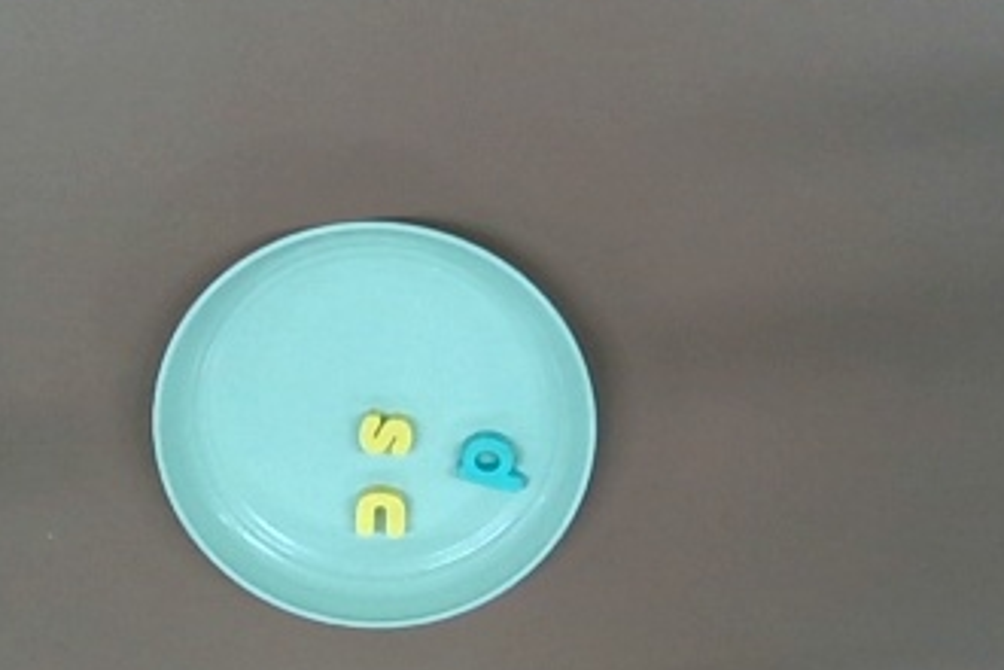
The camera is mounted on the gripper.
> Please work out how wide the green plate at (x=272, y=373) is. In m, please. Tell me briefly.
For the green plate at (x=272, y=373), the width is 0.199 metres.
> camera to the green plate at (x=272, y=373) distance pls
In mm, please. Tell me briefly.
From the viewpoint of this photo, the green plate at (x=272, y=373) is 538 millimetres away.
